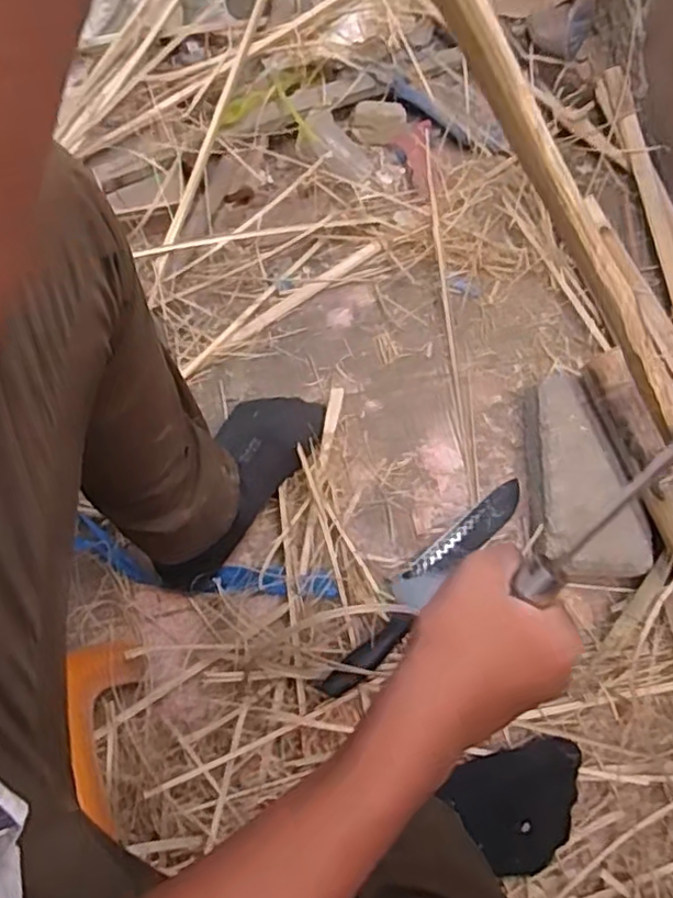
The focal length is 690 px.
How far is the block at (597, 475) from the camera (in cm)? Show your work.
Endpoints: (531, 386), (621, 582)
Physical size ≈ 22.8 cm
Apparent size = √((621 − 531)² + (582 − 386)²) = 216 px
Depth = focal length × physical size / apparent size = 690 × 22.8 / 216 = 72.8 cm
